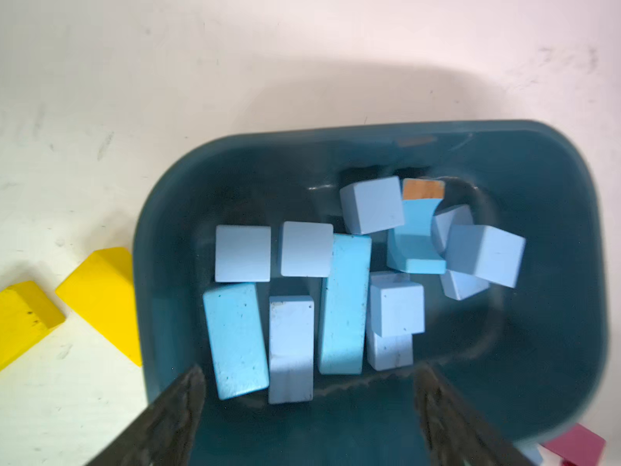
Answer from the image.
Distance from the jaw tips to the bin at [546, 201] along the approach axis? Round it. 10 centimeters.
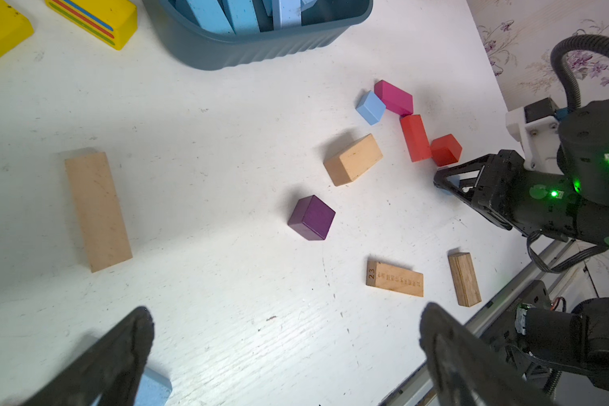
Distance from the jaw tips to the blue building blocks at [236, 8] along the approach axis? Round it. 25 centimeters.
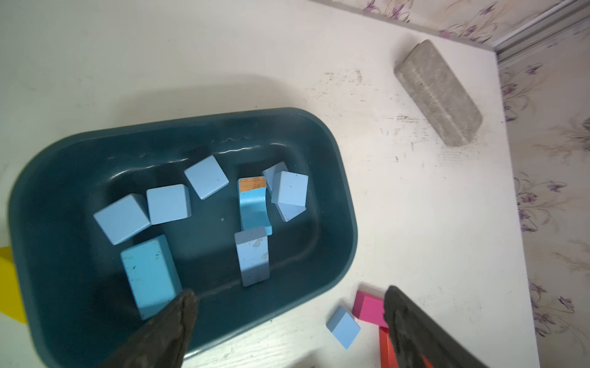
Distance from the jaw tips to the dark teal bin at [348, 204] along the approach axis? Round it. 11 centimeters.
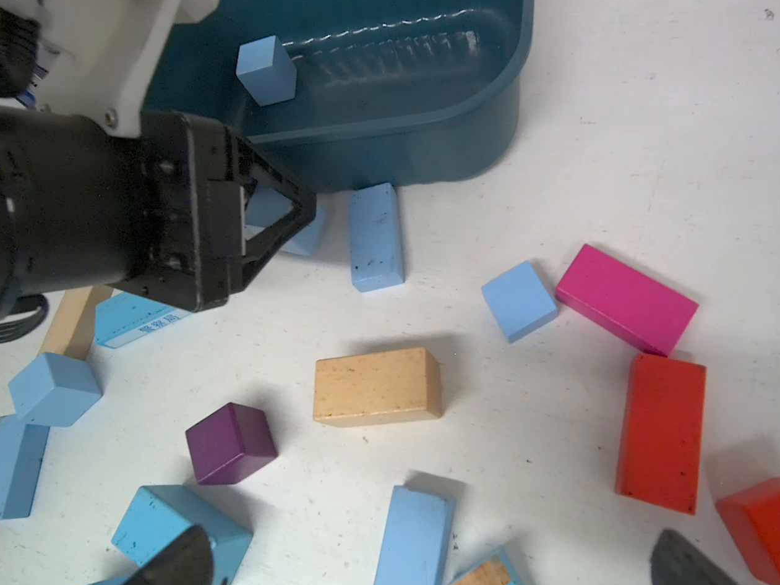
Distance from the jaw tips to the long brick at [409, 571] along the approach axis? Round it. 6 centimeters.
